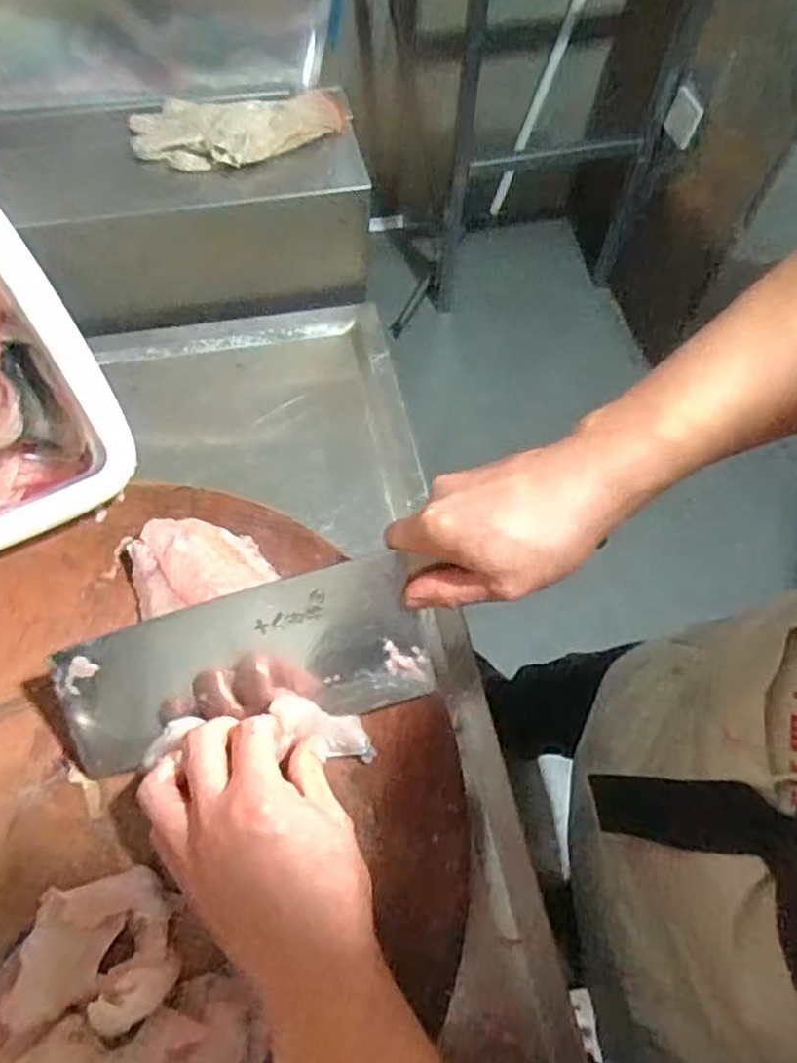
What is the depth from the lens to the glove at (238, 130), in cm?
64.1
